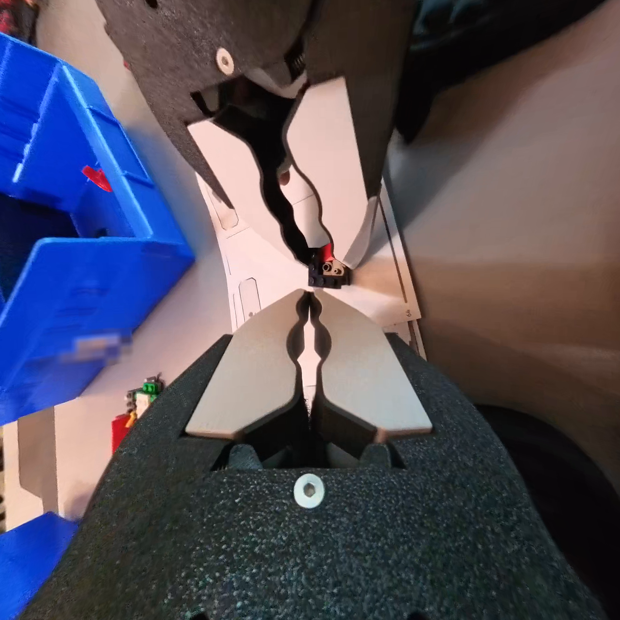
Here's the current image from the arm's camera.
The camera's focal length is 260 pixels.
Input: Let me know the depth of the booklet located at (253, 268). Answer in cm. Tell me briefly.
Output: Approximately 19.6 cm.
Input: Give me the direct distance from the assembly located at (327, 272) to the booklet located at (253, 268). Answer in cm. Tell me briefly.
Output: Looks like 6.4 cm.
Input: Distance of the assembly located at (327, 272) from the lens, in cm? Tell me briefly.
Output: 16.1 cm or so.
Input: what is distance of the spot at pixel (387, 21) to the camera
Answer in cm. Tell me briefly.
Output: Somewhere near 6.4 cm.
